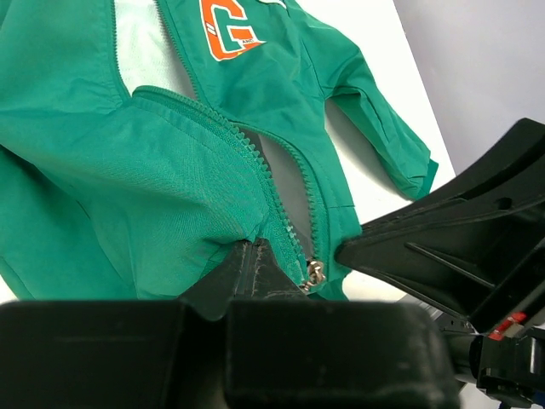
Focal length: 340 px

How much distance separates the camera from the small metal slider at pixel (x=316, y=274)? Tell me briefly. Roughly 0.170 metres.
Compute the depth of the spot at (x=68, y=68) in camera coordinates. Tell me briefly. Around 0.270 metres.
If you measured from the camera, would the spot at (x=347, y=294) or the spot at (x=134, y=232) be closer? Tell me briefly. Going with the spot at (x=134, y=232).
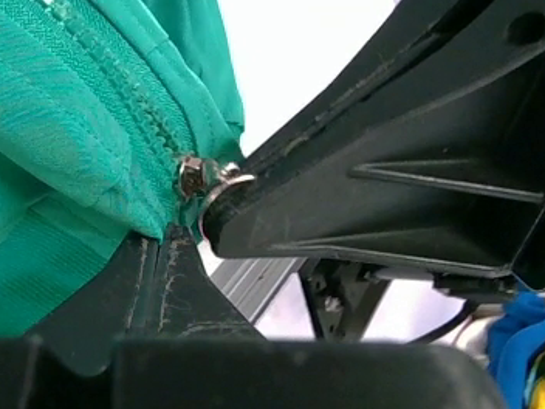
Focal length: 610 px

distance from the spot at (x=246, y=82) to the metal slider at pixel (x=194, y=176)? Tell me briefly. Approximately 0.266 metres.
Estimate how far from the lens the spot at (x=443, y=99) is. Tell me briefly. Maybe 0.134 metres.
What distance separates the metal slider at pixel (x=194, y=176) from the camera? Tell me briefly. Roughly 0.146 metres.
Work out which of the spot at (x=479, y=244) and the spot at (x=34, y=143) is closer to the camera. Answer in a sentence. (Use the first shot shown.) The nearer one is the spot at (x=479, y=244).
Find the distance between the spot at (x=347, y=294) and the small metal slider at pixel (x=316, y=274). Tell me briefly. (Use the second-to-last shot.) Straight line: 0.261 metres.
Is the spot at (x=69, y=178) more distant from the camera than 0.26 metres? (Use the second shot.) No.
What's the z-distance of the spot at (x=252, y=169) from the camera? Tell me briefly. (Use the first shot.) 0.162 metres, roughly.
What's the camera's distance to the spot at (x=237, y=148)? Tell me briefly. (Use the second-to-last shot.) 0.164 metres.
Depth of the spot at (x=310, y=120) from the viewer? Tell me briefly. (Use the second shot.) Depth: 0.143 metres.
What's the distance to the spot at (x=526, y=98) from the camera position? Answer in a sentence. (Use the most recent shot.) It's roughly 0.154 metres from the lens.
